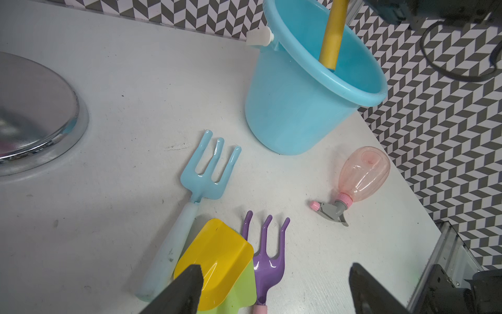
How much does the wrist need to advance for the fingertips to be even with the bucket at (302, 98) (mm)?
193
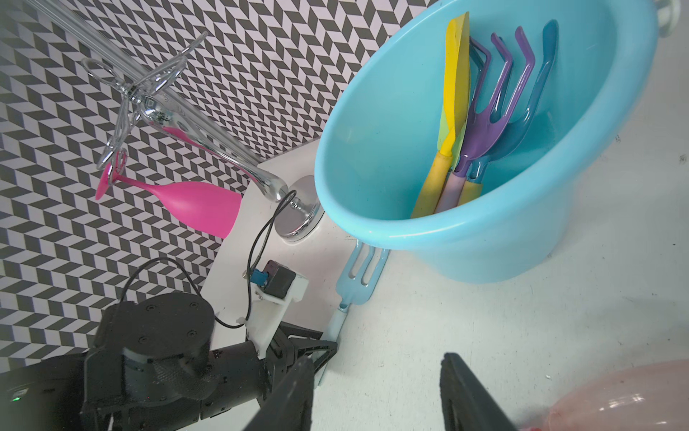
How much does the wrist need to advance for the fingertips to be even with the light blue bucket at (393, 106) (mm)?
229
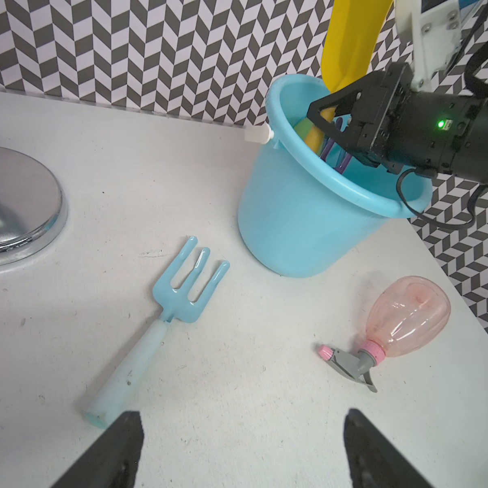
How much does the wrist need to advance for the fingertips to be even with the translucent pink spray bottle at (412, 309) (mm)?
247
